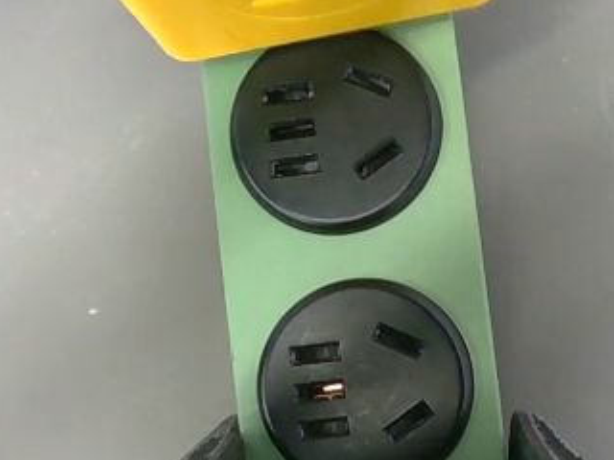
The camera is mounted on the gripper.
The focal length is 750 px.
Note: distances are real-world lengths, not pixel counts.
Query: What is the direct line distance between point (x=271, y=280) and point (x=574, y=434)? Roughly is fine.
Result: Straight line: 7 cm.
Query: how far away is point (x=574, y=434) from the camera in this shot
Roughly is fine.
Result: Point (x=574, y=434) sits about 15 cm away.
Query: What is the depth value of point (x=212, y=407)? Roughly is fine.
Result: 16 cm from the camera.
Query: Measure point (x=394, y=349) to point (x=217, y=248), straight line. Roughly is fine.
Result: approx 5 cm
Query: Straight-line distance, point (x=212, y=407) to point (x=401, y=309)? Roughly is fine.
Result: It comes to 5 cm.
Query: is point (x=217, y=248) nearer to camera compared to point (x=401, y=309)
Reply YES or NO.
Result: NO
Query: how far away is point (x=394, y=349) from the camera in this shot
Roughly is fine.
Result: 12 cm from the camera.
